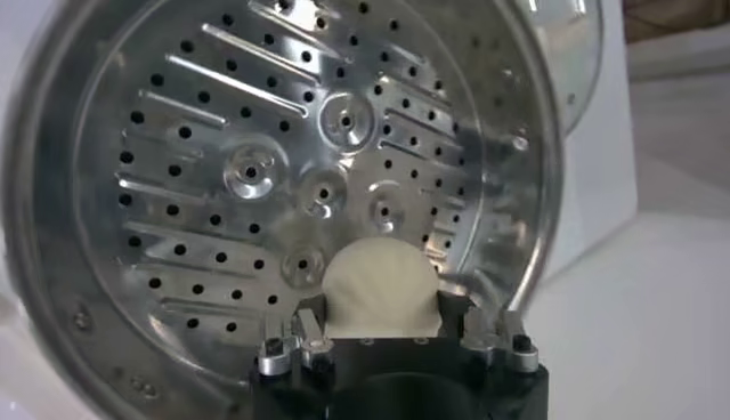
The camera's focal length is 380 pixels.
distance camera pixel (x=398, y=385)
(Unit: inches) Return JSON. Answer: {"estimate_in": 5.3}
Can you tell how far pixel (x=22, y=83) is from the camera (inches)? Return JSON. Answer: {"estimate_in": 5.1}
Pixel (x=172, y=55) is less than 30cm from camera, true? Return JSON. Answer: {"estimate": true}
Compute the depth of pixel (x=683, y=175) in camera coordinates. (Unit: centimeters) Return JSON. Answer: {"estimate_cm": 75.0}
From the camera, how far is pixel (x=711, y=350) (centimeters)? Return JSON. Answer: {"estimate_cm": 44.1}
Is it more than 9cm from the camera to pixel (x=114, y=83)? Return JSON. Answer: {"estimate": true}
